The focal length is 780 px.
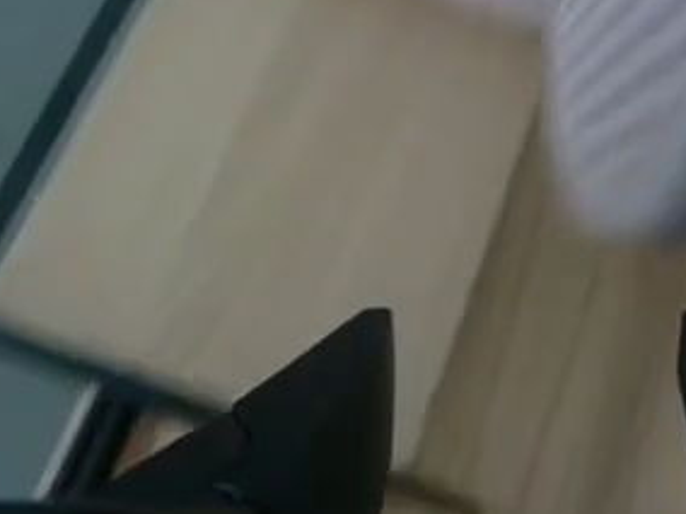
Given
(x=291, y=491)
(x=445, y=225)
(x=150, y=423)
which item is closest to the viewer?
(x=291, y=491)

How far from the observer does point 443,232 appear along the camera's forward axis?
0.956ft

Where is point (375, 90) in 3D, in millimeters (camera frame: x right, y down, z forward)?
(14, -69, 323)

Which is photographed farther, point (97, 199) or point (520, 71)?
point (97, 199)

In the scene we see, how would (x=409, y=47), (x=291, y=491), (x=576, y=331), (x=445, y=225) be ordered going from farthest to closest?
1. (x=576, y=331)
2. (x=409, y=47)
3. (x=445, y=225)
4. (x=291, y=491)

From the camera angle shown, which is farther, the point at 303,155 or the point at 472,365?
the point at 472,365

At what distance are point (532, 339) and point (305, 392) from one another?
1.154 feet

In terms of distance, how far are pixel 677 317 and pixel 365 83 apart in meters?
0.21

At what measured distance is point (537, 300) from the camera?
16.56 inches

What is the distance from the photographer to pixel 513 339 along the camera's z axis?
41.8 cm

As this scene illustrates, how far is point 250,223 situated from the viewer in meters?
0.32

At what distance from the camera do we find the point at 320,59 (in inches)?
13.29

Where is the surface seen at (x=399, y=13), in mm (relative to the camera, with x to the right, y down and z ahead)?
(25, -105, 333)

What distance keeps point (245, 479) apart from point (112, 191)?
29.5 centimetres

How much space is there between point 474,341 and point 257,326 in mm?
163

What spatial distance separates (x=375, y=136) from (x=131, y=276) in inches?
4.36

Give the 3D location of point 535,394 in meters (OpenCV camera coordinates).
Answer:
(0.101, 0.072, 0.404)

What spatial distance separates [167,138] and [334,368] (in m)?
0.28

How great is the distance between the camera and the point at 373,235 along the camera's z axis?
0.984 feet

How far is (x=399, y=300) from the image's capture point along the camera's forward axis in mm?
287

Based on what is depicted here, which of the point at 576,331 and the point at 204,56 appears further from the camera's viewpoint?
the point at 576,331

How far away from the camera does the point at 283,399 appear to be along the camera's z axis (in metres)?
0.08

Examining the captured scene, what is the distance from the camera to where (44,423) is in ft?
4.95
